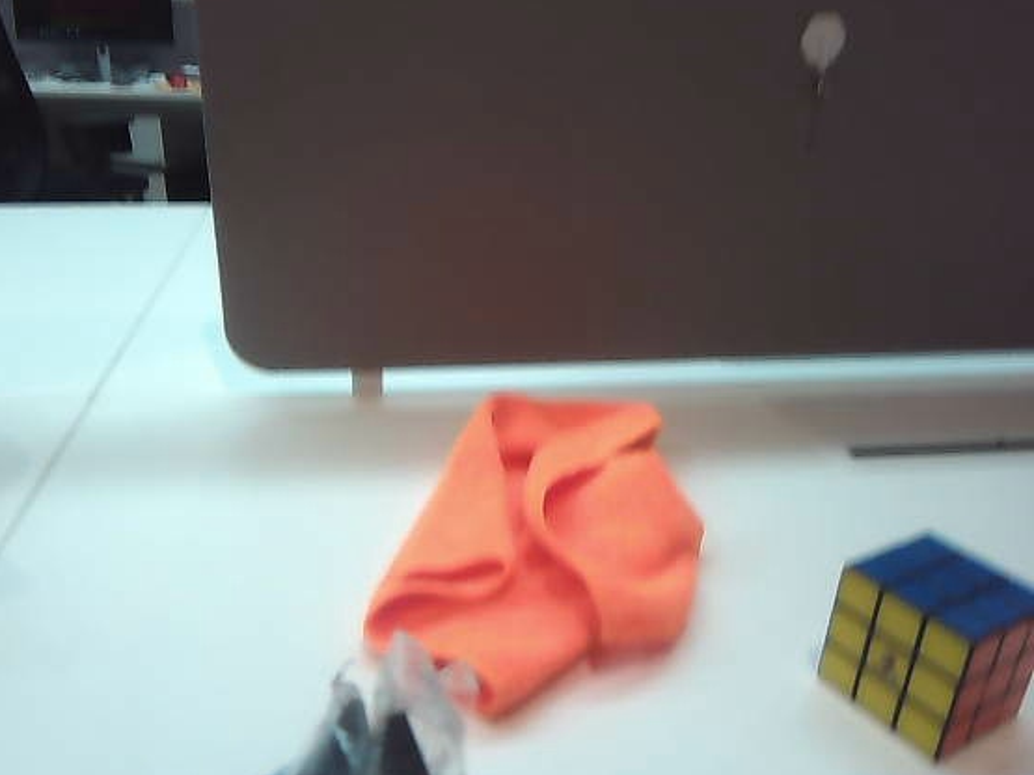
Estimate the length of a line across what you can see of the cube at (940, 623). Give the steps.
Physical size ≈ 7.8 cm
Opposite edges: (885, 723), (976, 559)
Apparent size = √((976 − 885)² + (723 − 559)²) = 188 px
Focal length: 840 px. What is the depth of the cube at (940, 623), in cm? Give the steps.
Depth = focal length × physical size ÷ apparent size = 840 × 7.8 ÷ 188 = 34.9 cm
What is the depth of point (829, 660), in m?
0.370
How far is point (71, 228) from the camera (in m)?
1.133
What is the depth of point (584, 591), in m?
0.385
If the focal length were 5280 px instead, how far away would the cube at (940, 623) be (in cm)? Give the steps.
Depth = focal length × physical size ÷ apparent size = 5280 × 7.8 ÷ 188 = 219.1 cm
